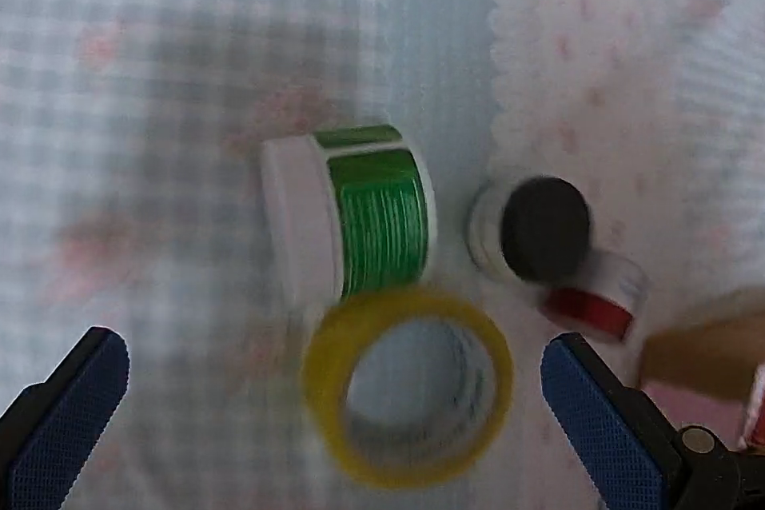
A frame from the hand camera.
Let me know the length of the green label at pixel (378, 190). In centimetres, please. 4.9cm
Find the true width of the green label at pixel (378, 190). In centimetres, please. 3.0cm
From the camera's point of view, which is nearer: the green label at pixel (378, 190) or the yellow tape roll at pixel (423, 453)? the green label
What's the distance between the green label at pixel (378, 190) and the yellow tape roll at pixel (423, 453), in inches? 5.2in
